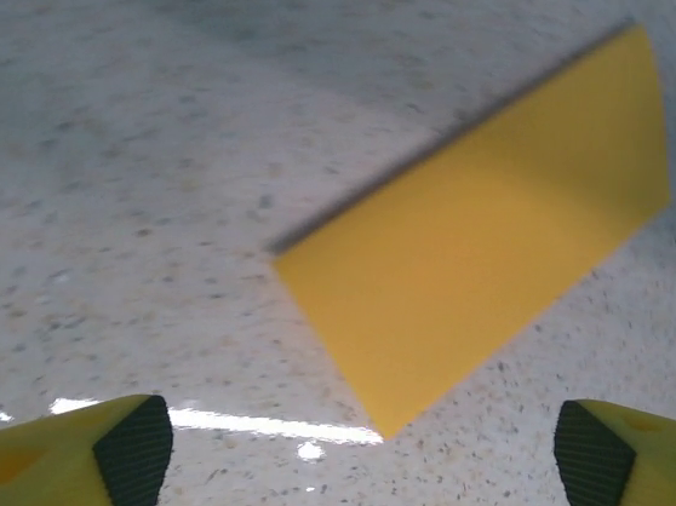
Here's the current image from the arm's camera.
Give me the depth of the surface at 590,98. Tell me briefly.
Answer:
About 205 millimetres.
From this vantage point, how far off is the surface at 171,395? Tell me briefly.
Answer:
171 millimetres or so.
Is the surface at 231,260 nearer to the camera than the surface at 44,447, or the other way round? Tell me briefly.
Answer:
Closer: the surface at 44,447
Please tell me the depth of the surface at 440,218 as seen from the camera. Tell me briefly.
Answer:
Depth: 193 millimetres.
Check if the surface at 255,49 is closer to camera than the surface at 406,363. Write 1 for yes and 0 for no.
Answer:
1
